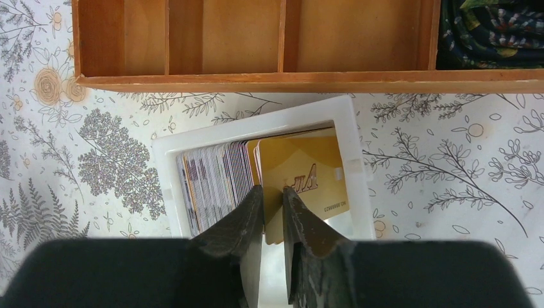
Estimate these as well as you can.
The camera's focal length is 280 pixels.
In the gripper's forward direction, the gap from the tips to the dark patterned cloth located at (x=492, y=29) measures 5.1 centimeters.
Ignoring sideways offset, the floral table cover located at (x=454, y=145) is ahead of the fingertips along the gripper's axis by 4.6 centimeters.
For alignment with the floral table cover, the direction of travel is right.
